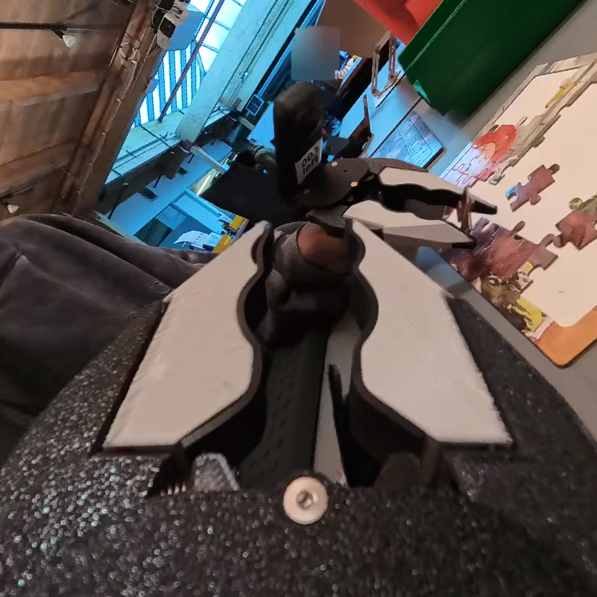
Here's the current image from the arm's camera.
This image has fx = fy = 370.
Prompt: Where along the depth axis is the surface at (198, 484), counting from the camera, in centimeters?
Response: 6.1 cm

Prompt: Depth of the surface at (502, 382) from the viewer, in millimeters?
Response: 73 mm

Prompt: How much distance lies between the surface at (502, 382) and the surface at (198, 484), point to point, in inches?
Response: 2.3 in

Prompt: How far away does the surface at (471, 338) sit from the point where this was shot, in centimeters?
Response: 8.3 cm

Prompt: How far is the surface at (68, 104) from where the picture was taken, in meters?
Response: 4.667 m

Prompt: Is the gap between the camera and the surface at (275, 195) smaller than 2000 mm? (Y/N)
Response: Y

